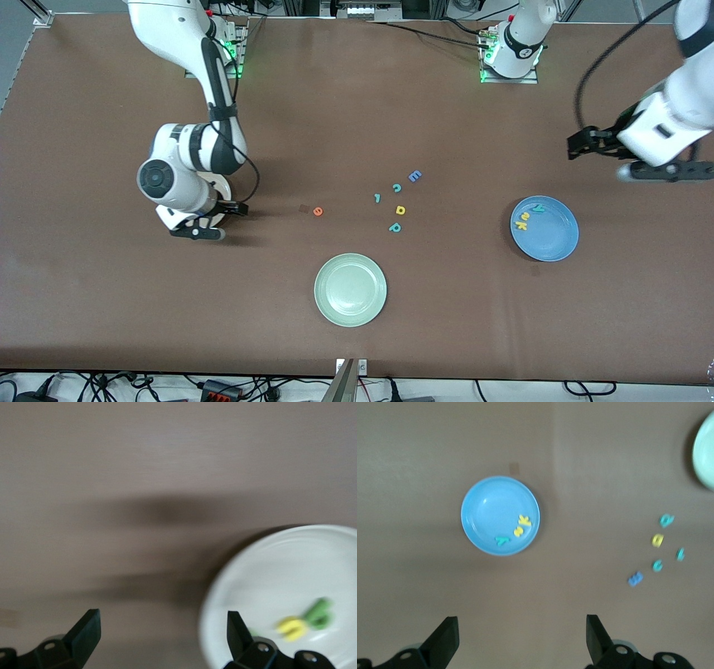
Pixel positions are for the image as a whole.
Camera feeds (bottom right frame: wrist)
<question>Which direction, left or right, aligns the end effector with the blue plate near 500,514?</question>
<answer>left</answer>
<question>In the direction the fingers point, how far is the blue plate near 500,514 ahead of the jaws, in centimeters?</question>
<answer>40.4</answer>
